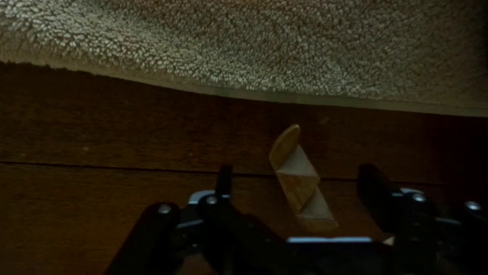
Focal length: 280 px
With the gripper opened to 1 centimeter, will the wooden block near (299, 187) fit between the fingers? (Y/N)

N

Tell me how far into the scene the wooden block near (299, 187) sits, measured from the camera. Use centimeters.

The depth is 18.2 centimeters.

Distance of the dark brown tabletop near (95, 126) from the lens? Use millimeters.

Approximately 165 millimeters.

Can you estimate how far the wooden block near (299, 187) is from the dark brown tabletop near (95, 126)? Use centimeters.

Roughly 13.0 centimeters in a straight line.

